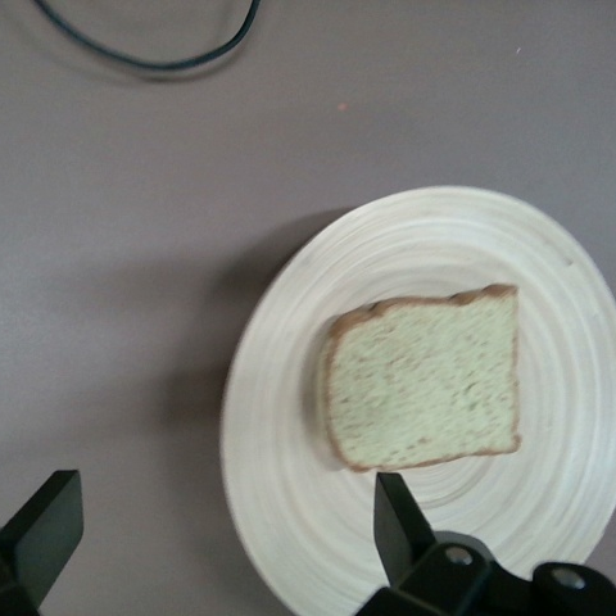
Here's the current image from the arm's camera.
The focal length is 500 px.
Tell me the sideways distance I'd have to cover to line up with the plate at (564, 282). Right 22 cm.
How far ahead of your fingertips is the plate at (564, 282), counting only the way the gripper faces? 19 cm.
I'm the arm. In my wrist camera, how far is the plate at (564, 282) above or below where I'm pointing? Up 7 cm.
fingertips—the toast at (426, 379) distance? 20 cm.
